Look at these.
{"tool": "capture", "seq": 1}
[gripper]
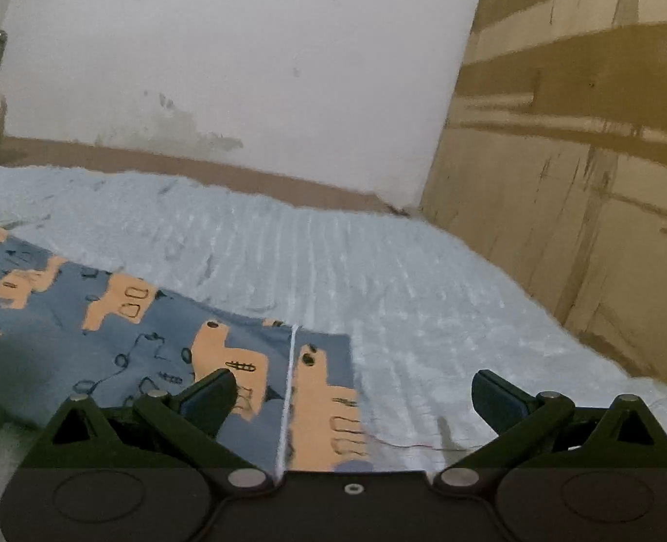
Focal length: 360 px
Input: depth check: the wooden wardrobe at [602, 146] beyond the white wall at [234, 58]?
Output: No.
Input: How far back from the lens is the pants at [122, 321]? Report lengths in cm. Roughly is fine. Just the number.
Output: 19
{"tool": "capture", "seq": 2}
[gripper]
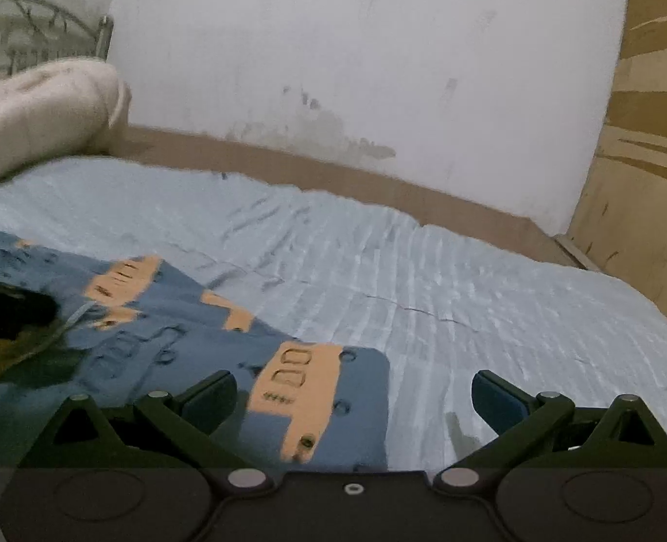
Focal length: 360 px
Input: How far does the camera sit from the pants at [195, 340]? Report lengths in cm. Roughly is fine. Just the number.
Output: 21
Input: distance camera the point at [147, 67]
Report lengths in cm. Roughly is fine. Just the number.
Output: 138
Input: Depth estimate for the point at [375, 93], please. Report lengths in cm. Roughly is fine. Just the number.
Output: 124
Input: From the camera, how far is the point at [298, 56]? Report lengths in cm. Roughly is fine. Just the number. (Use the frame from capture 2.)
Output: 125
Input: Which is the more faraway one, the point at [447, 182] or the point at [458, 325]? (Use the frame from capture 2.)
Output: point at [447, 182]
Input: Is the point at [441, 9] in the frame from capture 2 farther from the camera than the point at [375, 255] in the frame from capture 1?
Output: Yes.
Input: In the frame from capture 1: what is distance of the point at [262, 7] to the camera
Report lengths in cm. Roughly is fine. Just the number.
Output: 115
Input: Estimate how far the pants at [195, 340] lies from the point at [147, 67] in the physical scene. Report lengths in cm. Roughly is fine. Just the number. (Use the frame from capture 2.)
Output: 175
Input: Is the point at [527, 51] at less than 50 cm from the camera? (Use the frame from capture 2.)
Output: No.
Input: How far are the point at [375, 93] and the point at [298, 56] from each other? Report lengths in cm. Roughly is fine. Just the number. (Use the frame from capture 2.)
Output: 34
